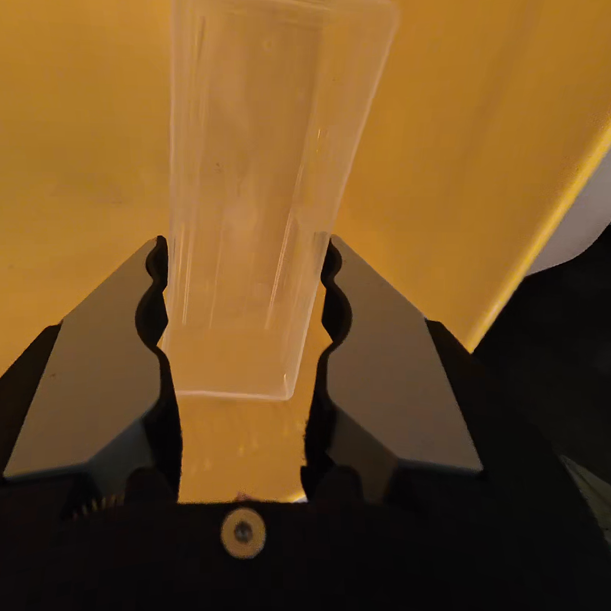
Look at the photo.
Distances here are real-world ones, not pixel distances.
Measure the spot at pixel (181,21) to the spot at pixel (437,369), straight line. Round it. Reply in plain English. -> About 5 inches.
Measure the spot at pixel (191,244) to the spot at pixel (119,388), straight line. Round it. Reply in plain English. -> About 3 inches.
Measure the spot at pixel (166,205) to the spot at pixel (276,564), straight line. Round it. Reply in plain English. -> About 5 inches.
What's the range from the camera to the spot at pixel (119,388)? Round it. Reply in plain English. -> 3 inches, roughly.
